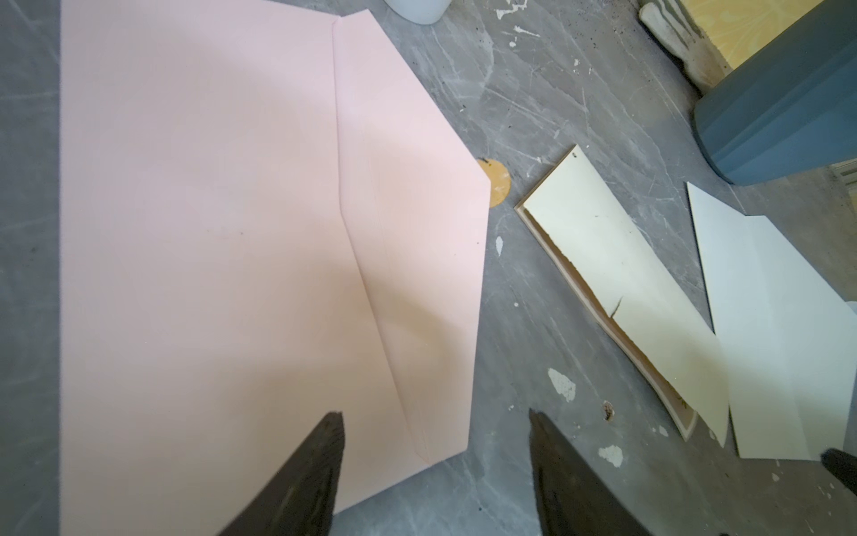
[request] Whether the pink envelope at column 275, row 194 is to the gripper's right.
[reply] No
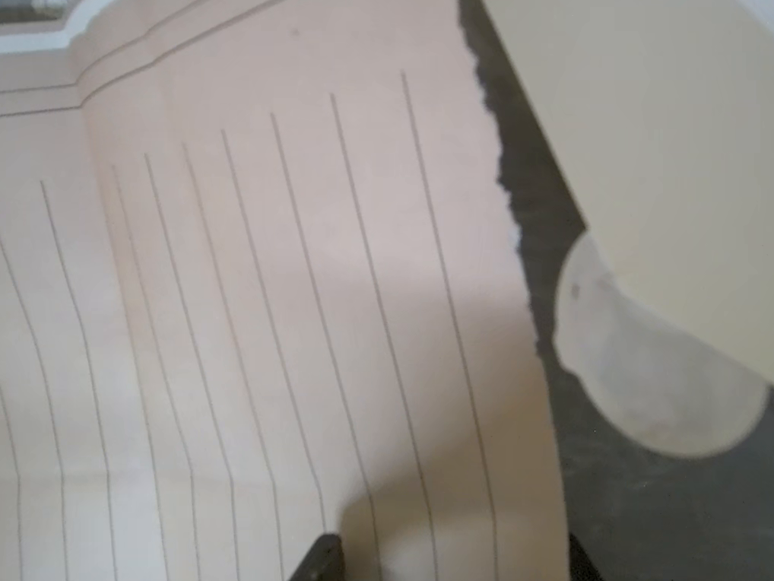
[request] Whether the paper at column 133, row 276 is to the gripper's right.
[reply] No
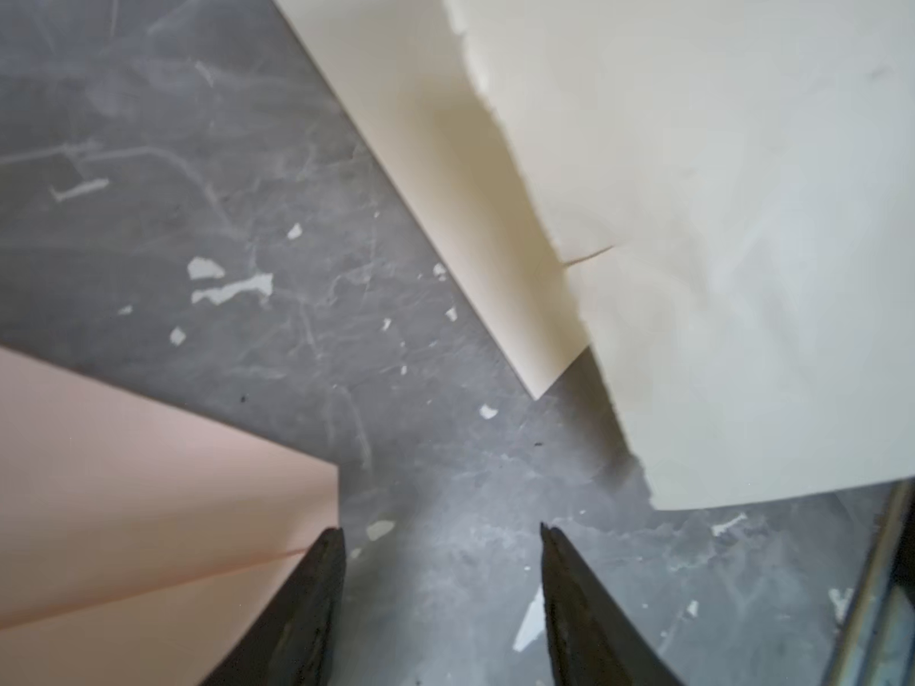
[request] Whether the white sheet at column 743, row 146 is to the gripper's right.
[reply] Yes
